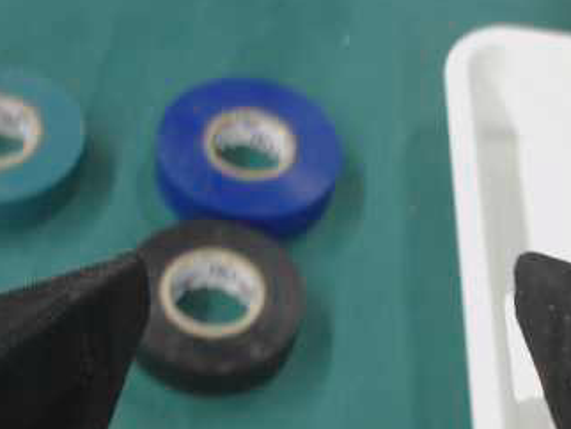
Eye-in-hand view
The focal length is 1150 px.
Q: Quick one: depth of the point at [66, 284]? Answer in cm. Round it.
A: 14 centimeters
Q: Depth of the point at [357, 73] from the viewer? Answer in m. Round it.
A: 0.51 meters
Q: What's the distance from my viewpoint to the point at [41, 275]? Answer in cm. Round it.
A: 42 centimeters
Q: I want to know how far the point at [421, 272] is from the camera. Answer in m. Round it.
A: 0.44 meters
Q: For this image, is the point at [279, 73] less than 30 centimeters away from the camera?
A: No
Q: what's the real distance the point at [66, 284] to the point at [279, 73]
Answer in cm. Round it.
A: 37 centimeters
